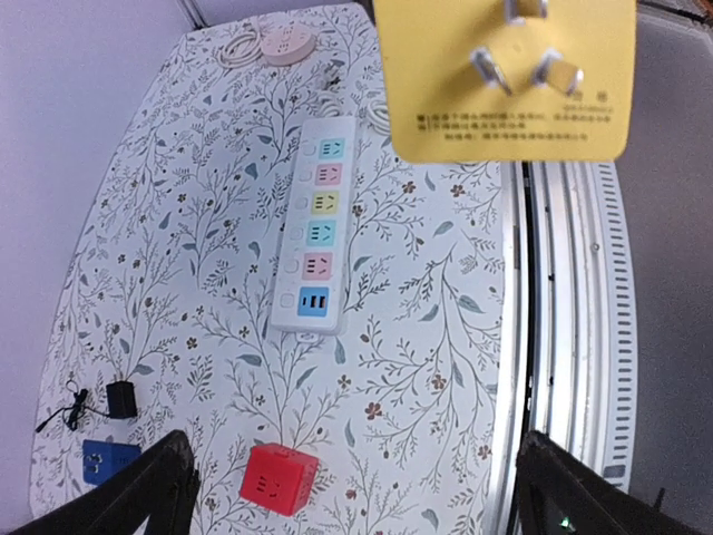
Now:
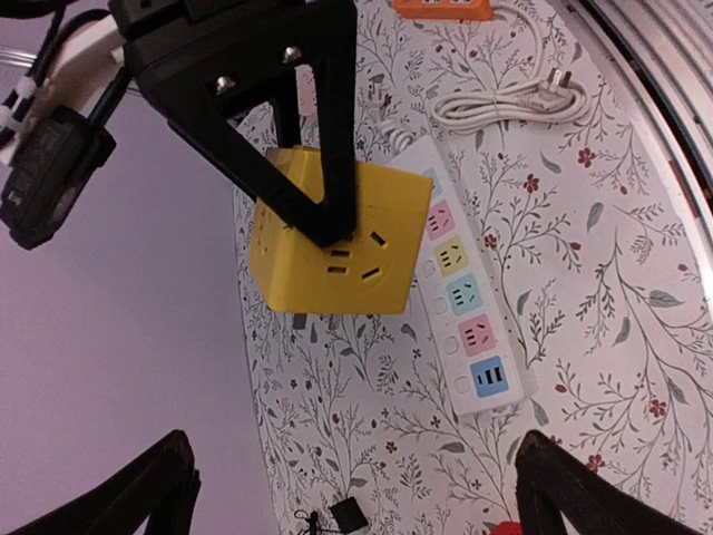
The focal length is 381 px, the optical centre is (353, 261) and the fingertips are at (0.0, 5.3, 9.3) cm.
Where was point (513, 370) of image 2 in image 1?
[335, 304]
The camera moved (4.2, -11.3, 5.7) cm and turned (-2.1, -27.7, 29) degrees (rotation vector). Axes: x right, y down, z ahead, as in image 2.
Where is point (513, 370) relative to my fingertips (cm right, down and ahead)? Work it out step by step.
Match in image 1: (335, 304)
Lens distortion: too large to triangulate
Depth ≈ 31.5 cm
Right of the camera ≈ 14.5 cm
Down from the camera ≈ 9.8 cm
Offset = (right, down, depth) − fingertips = (14.5, 9.8, 31.5) − (0.0, 5.3, 9.3) = (14.5, 4.5, 22.2) cm
Is that point where the fingertips would close? no
